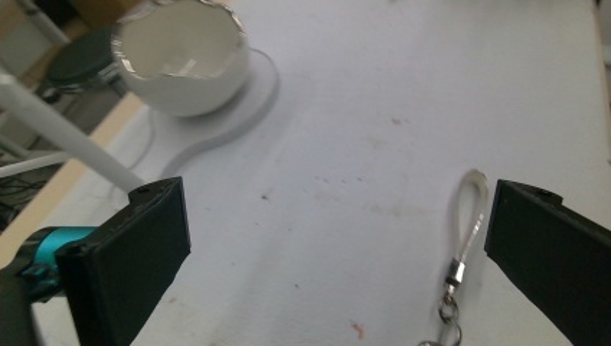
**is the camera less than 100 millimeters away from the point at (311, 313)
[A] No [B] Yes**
A

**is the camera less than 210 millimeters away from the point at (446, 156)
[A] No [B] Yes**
A

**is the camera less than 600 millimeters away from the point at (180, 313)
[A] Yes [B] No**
A

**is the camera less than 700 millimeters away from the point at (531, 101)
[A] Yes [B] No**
A

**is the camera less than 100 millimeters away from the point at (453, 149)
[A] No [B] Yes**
A

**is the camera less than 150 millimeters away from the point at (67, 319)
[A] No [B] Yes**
A

